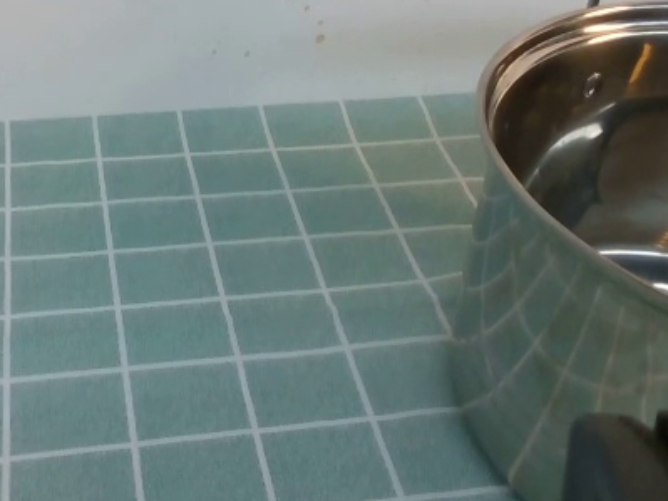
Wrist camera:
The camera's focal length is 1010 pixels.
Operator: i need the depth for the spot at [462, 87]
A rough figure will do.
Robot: Around 70cm
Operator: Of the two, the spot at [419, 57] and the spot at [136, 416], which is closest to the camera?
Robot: The spot at [136, 416]
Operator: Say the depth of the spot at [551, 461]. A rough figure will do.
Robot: Around 39cm
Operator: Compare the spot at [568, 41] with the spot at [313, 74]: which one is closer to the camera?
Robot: The spot at [568, 41]
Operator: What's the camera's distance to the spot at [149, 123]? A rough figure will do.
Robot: Around 64cm
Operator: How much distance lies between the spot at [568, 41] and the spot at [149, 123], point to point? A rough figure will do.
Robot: Around 29cm
